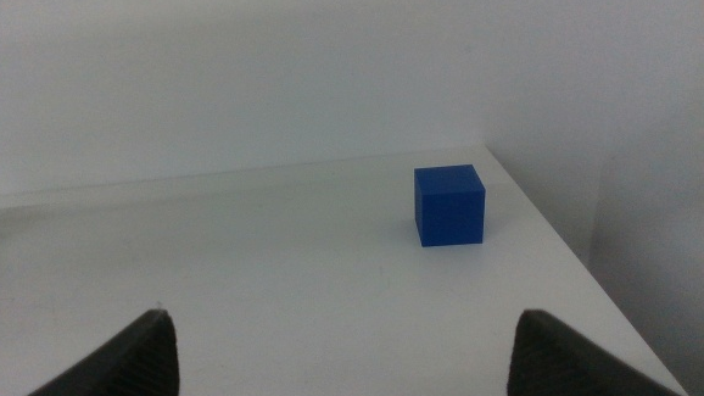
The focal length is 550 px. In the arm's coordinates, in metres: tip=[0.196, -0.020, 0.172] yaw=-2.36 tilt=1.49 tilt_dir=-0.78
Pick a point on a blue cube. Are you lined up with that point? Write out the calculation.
Blue cube: at (448, 205)
Going straight down, the gripper lands: below the image
Offset right in the image ≈ 0.089 m
Offset up in the image ≈ 0.310 m
Image right, in the arm's axes = (cos(yaw), sin(yaw)) = (cos(-2.36), sin(-2.36)) = (-0.710, -0.704)
Image up, in the arm's axes = (-sin(yaw), cos(yaw)) = (0.704, -0.710)
Move = offset right × image right + offset up × image up = 0.089 × (-0.710, -0.704) + 0.310 × (0.704, -0.710) = (0.155, -0.283) m
New position = tip + move = (0.196, -0.020) + (0.155, -0.283) = (0.351, -0.303) m
Length of the move = √(0.155² + (-0.283)²) = 0.323 m
Lined up (within 0.02 m)? 0.323 ≥ 0.02, so no
